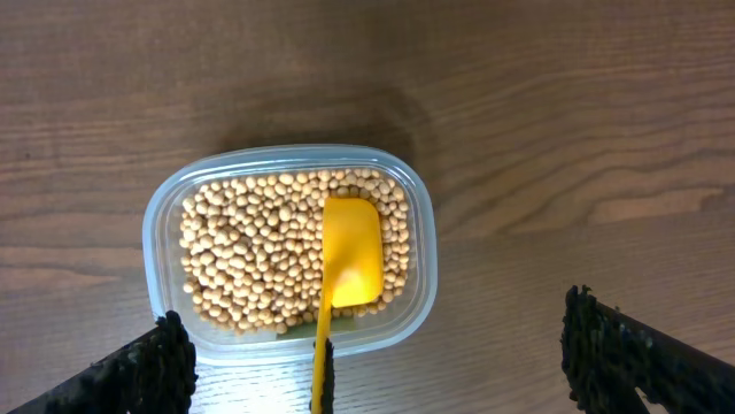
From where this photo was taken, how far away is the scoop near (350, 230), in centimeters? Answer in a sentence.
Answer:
Seen from the camera, the scoop near (350, 230) lies at a depth of 21.2 cm.
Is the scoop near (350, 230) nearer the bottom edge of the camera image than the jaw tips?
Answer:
No.
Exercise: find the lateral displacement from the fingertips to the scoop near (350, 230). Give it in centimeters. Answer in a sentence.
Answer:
To line the gripper up with the scoop near (350, 230), it needs to move 0.8 cm left.
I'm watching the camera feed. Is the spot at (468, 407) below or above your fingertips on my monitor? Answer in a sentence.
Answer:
In the image, the spot at (468, 407) is below the fingertips.
